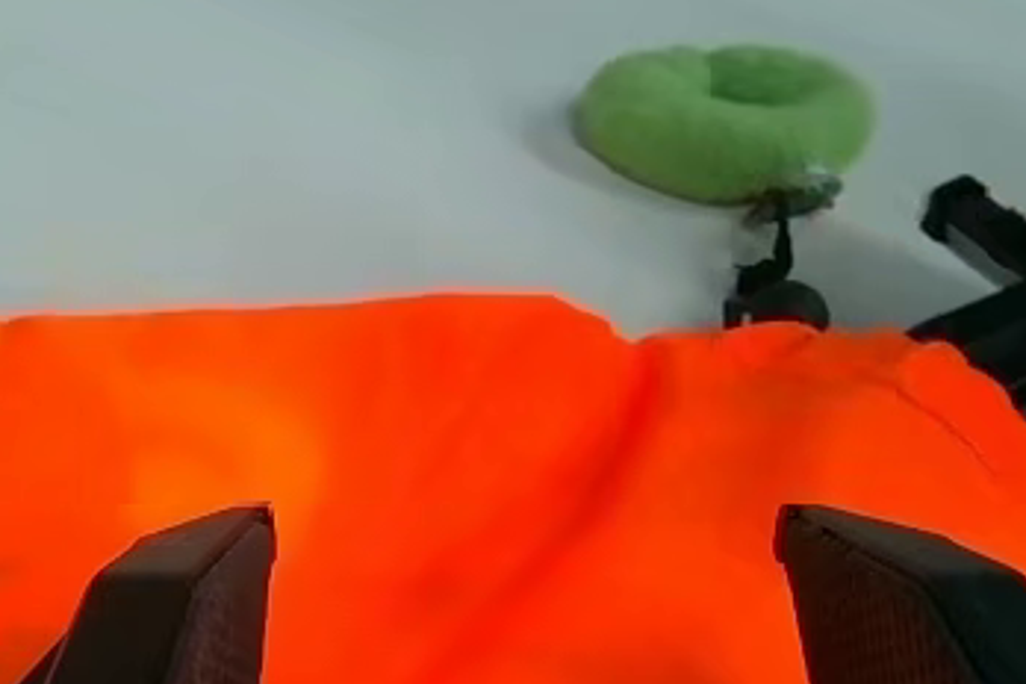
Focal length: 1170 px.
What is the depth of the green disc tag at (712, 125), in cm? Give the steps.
True size: about 7.6 cm
Edges: (570, 119), (870, 132)
Size in pixels = sqrt((870 - 570)^2 + (132 - 119)^2) = 300 px
Distance from the camera = focal length * true size / size in pixels = 1170 * 7.6 / 300 = 29.6 cm
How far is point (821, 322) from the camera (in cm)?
24.3
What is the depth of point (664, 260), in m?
0.261
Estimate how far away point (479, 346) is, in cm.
16.9
